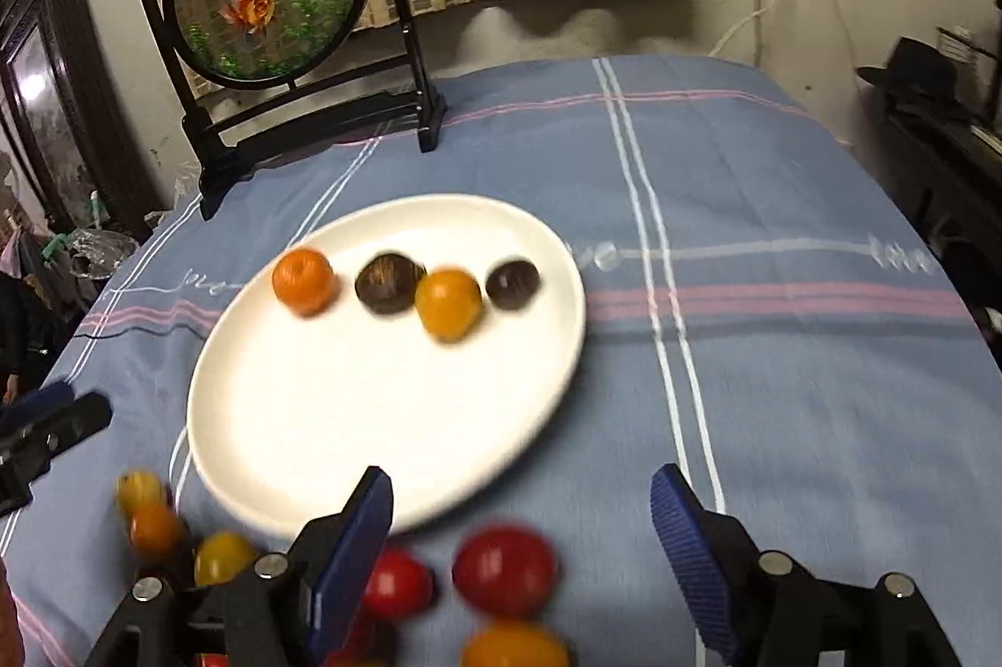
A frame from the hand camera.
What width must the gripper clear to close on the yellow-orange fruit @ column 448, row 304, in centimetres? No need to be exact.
The yellow-orange fruit @ column 448, row 304: about 4 cm.
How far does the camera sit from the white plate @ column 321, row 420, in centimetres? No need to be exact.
Looks like 25 cm.
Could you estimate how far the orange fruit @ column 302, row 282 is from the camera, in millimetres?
That's 288 mm.
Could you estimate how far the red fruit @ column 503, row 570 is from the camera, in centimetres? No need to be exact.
15 cm.
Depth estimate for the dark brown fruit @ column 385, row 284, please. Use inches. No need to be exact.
Estimated at 11 in.
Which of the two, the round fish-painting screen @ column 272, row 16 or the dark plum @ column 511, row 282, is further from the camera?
Looks like the round fish-painting screen.
